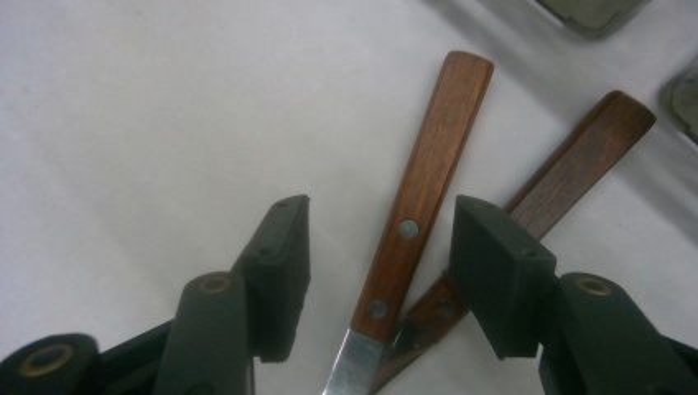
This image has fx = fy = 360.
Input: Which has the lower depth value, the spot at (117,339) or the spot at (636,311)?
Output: The spot at (636,311).
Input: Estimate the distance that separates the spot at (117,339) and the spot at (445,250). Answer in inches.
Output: Approx. 5.0 in.
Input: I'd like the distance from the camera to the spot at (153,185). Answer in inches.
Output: Approx. 5.4 in.
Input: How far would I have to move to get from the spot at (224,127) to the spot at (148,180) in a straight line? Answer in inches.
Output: Approx. 1.4 in.
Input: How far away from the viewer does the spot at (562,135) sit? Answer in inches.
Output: Approx. 4.8 in.
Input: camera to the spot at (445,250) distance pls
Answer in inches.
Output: Approx. 4.9 in.
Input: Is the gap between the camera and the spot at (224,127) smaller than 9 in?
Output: Yep.
